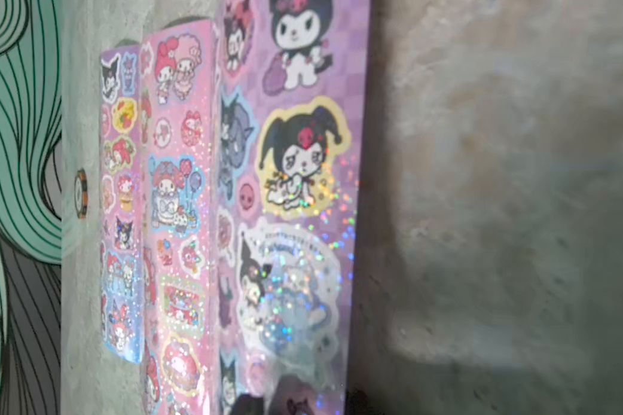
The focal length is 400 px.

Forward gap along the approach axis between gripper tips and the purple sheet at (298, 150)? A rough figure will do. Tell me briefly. 18 mm or so.
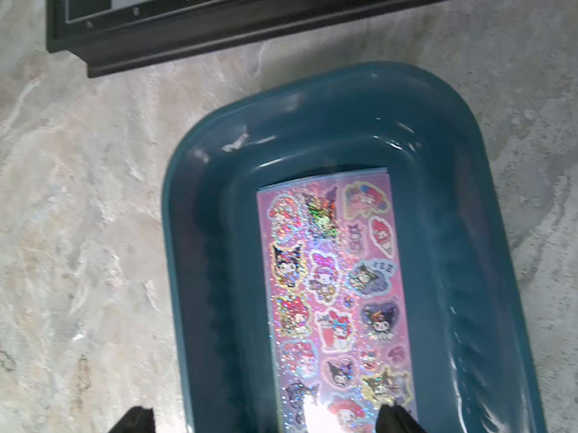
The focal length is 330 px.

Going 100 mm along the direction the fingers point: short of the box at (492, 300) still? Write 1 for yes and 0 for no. 0
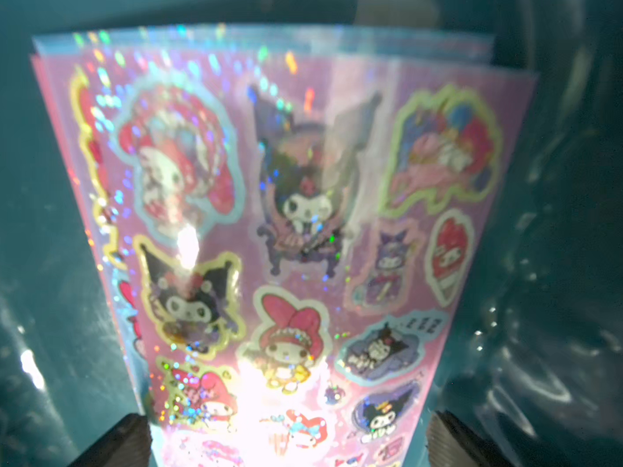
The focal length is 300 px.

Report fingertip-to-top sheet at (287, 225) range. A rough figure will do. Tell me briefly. roughly 66 mm
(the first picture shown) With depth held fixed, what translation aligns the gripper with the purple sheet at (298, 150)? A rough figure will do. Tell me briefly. Move the gripper 0 mm right and 55 mm up.
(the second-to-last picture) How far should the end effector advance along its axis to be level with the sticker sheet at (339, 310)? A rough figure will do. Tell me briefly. Roughly 107 mm.
